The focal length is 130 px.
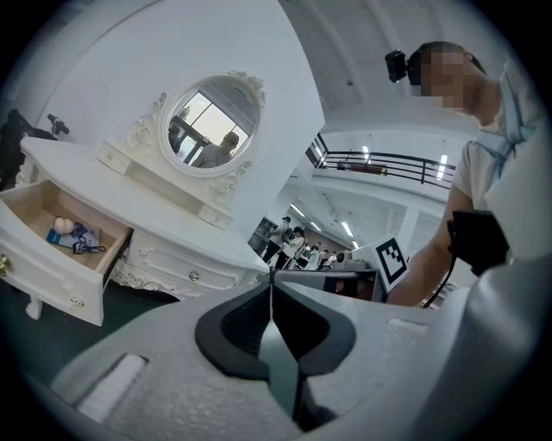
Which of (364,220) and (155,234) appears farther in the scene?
(364,220)

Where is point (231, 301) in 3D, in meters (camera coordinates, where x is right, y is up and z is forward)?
(-0.026, -0.052, 0.071)

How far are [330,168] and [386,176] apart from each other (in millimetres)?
1375

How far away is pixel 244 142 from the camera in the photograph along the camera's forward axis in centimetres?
72.6

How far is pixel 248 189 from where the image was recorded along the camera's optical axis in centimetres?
82.0

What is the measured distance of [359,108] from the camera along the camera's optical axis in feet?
9.50

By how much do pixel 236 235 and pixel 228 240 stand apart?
7.02 inches

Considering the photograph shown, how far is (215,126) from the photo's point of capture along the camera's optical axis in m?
0.61

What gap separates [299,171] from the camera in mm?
2909

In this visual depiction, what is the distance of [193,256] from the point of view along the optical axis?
0.34 m

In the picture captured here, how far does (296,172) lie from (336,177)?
95.3cm

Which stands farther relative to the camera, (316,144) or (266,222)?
(266,222)

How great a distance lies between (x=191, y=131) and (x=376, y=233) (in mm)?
4751

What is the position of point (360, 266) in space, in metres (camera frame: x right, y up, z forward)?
(0.116, -0.065, 0.149)

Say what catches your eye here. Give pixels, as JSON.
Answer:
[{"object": "drawer", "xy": [59, 245]}]

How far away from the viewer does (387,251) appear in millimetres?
137

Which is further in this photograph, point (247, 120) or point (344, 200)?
point (344, 200)

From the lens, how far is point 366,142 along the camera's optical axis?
3.60 m
